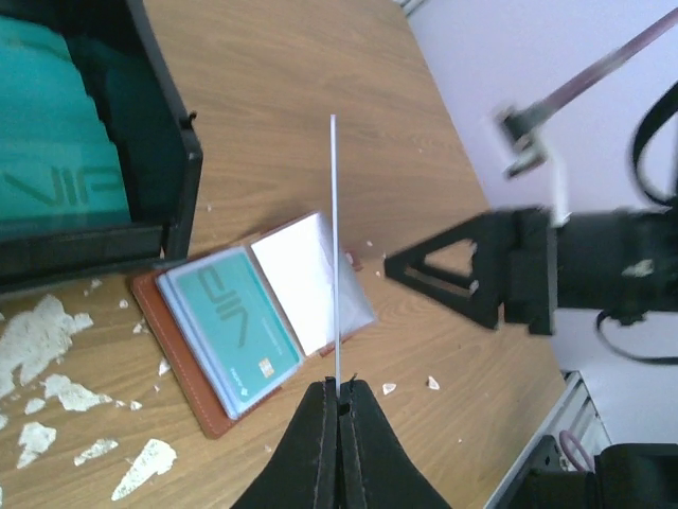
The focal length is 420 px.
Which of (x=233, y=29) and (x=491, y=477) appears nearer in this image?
(x=233, y=29)

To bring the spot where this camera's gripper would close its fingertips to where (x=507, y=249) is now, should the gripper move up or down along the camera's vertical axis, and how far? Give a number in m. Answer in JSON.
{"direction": "up", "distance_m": 0.039}

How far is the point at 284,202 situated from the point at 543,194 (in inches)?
19.42

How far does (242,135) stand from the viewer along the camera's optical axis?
0.345 meters

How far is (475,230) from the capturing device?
0.231 m

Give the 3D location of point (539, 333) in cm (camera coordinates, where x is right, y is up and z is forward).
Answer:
(10.3, -3.8, 21.1)

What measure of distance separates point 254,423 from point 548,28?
2.325ft

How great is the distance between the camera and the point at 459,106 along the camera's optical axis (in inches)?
29.29

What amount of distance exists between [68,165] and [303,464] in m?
0.226

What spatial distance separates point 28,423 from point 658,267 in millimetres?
307

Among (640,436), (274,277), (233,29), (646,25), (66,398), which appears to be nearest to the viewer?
(66,398)

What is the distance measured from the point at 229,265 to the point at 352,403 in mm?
211

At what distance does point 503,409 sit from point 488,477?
3.55 inches

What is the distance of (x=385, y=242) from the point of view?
433 mm

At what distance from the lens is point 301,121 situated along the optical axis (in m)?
0.408

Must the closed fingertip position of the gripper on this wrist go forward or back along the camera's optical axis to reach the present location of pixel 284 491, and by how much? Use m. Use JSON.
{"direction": "back", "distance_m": 0.041}

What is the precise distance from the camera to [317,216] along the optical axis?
0.310 metres

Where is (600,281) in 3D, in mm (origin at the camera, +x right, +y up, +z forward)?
(137, -12, 215)

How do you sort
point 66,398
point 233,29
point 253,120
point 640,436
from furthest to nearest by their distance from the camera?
point 640,436
point 233,29
point 253,120
point 66,398

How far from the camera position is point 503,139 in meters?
0.234

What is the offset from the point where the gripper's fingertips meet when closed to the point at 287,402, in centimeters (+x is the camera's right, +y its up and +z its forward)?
(-3.5, -6.4, 18.8)

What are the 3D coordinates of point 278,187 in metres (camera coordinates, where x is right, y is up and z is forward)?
(-0.050, 0.061, 0.352)

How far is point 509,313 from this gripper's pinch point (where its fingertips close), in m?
0.164

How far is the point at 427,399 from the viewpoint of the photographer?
1.275ft

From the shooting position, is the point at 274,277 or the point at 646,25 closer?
the point at 274,277

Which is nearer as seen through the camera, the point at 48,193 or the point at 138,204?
the point at 48,193

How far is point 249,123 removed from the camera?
0.357 meters
